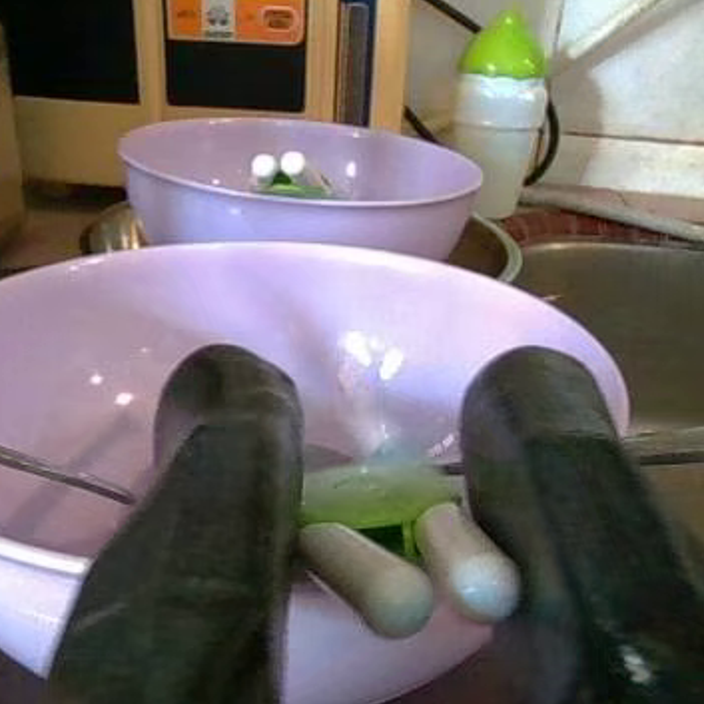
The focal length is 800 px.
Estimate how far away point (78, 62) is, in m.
0.406
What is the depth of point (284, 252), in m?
0.234
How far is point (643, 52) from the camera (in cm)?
52.2
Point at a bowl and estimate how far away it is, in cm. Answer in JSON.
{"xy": [429, 176], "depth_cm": 35.1}
